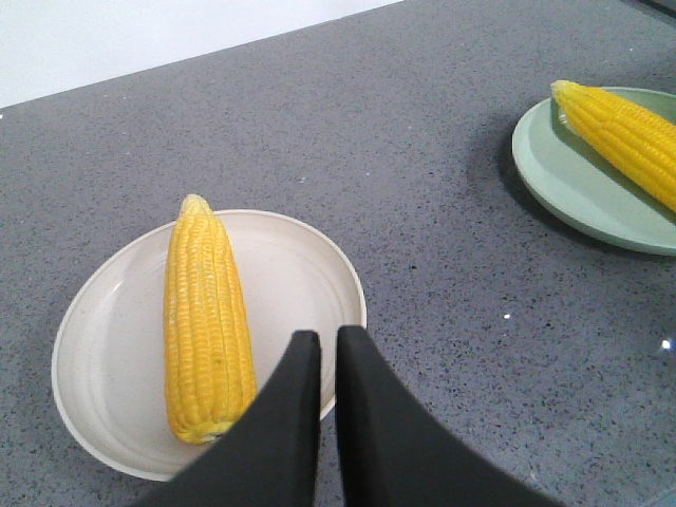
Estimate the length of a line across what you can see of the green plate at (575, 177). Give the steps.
Physical size ~ 15.2 cm
Opposite edges: (518, 124), (656, 253)
Size in pixels = sqrt((656 - 518)**2 + (253 - 124)**2) = 189 px
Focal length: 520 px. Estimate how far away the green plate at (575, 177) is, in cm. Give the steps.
Distance = focal length * physical size / size in pixels = 520 * 15.2 / 189 = 41.8 cm
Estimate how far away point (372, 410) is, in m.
0.079
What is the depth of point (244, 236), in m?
0.396
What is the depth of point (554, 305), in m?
0.348
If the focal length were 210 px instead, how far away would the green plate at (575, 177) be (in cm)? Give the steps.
Distance = focal length * physical size / size in pixels = 210 * 15.2 / 189 = 16.9 cm
